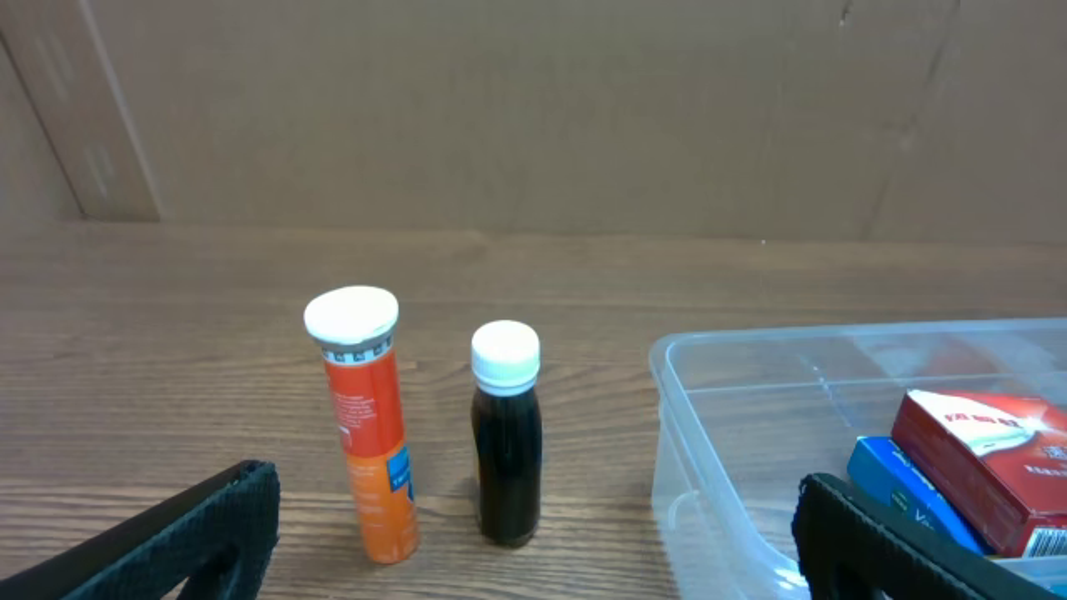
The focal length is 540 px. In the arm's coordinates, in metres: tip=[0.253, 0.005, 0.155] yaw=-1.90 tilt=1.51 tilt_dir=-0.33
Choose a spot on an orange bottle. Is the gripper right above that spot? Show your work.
Orange bottle: pixel (350, 317)
Going straight down, the gripper lands: below the image
Error right in the image ~ -0.066 m
Error up in the image ~ 0.104 m
Image right, in the arm's axes = (cos(yaw), sin(yaw)) = (cos(-1.90), sin(-1.90)) = (-0.323, -0.946)
Image up, in the arm's axes = (-sin(yaw), cos(yaw)) = (0.946, -0.323)
Move = error right * image right + error up * image up = -0.066 * (-0.323, -0.946) + 0.104 * (0.946, -0.323) = (0.120, 0.029) m
Target = tip + move = (0.253, 0.005) + (0.120, 0.029) = (0.373, 0.034) m
Length of the move = sqrt(0.120**2 + 0.029**2) = 0.123 m
Lined up (within 0.02 m)? 0.123 >= 0.02, so no
